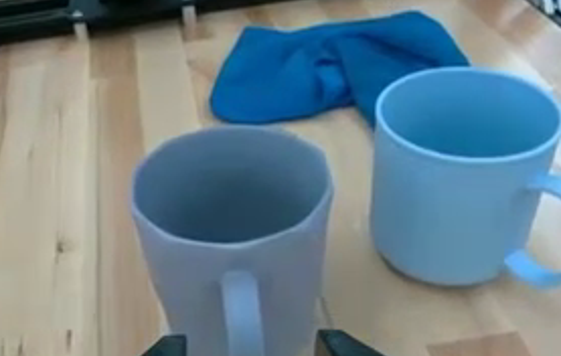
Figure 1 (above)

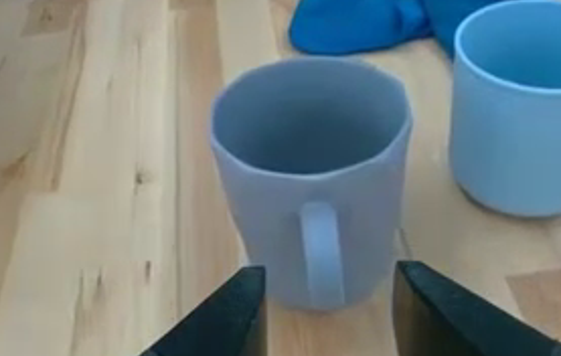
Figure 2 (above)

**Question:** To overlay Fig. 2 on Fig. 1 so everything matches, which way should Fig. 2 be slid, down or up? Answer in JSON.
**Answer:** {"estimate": "down"}

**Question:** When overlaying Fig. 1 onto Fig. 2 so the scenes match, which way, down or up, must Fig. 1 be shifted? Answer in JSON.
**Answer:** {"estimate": "up"}

